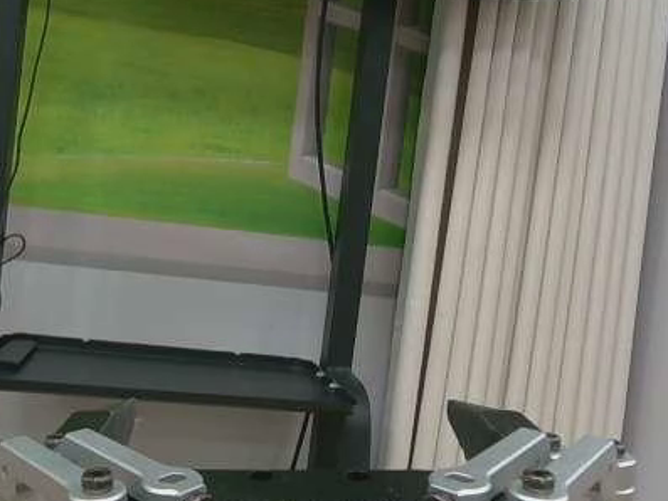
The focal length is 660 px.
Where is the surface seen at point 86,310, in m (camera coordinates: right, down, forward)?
(-0.393, 0.095, 1.009)

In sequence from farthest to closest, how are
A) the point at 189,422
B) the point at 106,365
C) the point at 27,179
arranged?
the point at 189,422, the point at 27,179, the point at 106,365

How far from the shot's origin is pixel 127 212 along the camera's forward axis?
39.90 inches

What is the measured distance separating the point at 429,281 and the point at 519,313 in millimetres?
146

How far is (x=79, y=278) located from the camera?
100.3 cm

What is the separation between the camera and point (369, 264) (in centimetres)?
111.0

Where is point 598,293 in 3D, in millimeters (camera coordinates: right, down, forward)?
(396, 66, 1039)

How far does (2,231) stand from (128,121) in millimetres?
267

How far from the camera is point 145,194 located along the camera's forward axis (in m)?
1.018

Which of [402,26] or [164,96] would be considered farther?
[402,26]

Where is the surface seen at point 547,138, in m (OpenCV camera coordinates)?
(0.313, -0.165, 1.012)

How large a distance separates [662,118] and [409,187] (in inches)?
15.69

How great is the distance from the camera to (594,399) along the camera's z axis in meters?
1.047

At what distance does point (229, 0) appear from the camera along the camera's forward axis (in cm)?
103.2

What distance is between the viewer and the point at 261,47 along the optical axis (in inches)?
41.25

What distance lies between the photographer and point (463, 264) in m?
0.990

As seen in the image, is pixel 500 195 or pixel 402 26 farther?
pixel 402 26

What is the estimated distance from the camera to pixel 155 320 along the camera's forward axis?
1.035 metres

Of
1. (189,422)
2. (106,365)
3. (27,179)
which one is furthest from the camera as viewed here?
(189,422)

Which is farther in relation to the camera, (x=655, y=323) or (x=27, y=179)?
(x=655, y=323)

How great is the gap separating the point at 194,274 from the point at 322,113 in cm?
33.4

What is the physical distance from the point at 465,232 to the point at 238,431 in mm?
486

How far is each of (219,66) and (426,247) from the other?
16.94 inches
